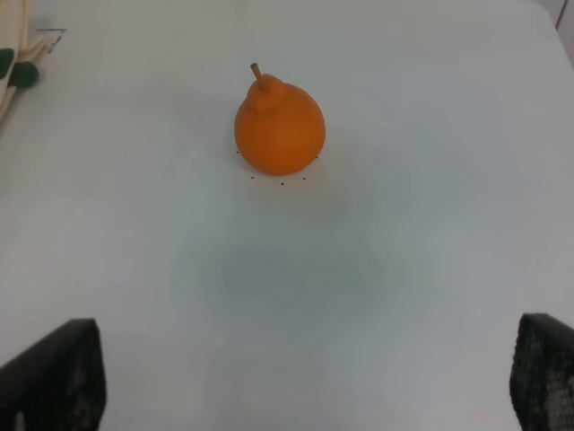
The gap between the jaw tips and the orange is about 29.5 cm.
